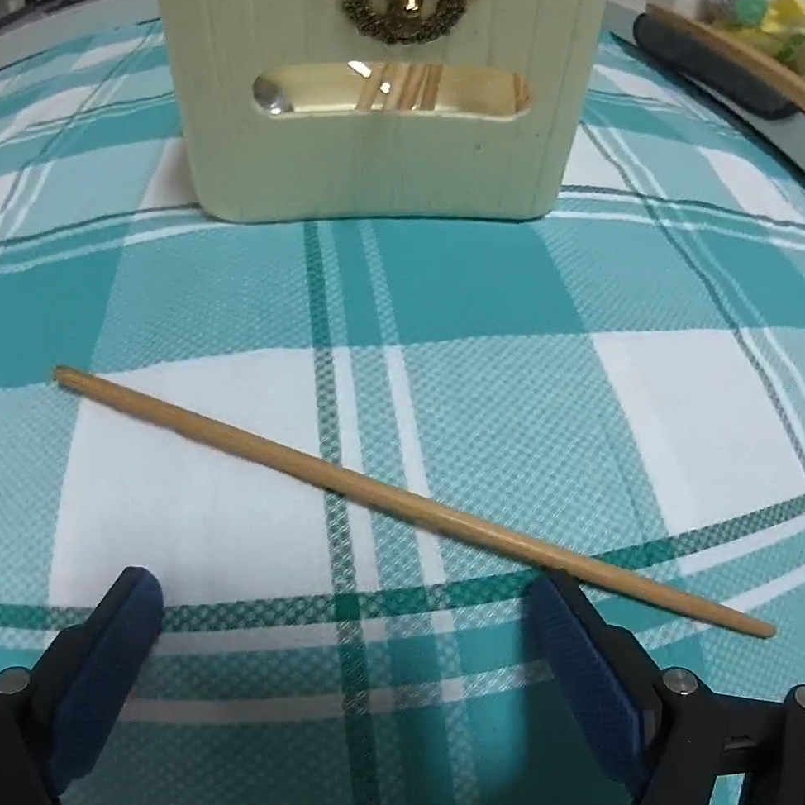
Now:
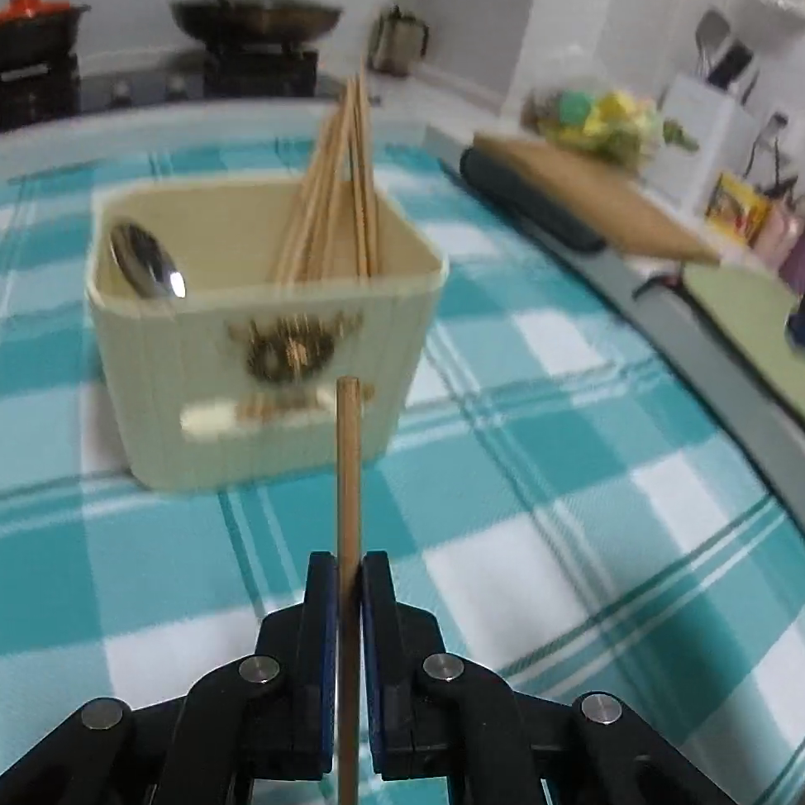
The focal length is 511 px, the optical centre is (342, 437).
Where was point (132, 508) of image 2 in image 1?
[186, 233]
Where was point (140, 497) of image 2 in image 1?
[200, 224]
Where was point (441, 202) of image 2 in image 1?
[613, 58]
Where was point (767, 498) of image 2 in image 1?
out of view
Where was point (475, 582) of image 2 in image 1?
[665, 388]
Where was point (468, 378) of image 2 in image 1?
[650, 181]
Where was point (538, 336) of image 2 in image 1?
[728, 172]
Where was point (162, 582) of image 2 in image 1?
[194, 310]
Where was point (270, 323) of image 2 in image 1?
out of view
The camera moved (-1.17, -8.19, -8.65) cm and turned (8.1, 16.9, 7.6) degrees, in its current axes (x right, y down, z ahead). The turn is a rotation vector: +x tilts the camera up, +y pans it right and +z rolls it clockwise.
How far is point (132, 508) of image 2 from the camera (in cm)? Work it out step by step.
Same point in image 1: (186, 233)
Lens distortion: too large to triangulate
Depth by eye ~ 25.6 cm
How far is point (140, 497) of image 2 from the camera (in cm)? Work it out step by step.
Same point in image 1: (200, 224)
Lens distortion: too large to triangulate
Depth by eye ~ 26.1 cm
